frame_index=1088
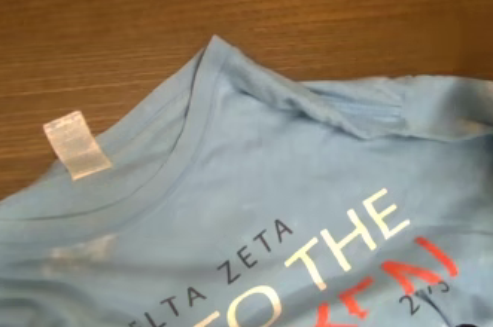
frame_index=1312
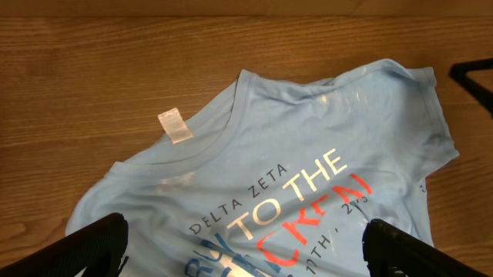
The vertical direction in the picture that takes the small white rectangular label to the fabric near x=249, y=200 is down.
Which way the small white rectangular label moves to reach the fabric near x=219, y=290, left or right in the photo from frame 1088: right.
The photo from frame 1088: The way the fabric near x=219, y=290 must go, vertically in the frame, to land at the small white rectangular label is up.
